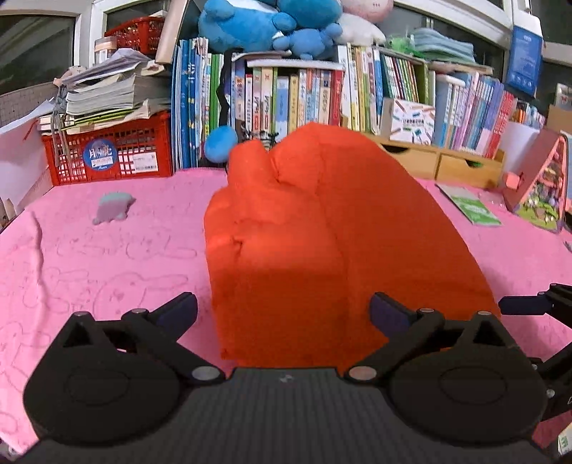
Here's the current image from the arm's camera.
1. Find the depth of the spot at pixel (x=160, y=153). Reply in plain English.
From where the picture was taken, the spot at pixel (x=160, y=153) is about 489 millimetres away.
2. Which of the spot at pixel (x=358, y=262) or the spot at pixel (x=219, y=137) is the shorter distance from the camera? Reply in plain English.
Comparing how far the spot at pixel (x=358, y=262) and the spot at pixel (x=219, y=137) are from the camera, the nearer is the spot at pixel (x=358, y=262).
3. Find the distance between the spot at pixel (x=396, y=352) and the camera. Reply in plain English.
The camera sees the spot at pixel (x=396, y=352) at a depth of 67 millimetres.
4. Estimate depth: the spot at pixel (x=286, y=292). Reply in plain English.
The distance from the camera to the spot at pixel (x=286, y=292) is 148 millimetres.
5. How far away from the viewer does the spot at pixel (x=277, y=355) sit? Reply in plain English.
From the lens, the spot at pixel (x=277, y=355) is about 138 millimetres away.
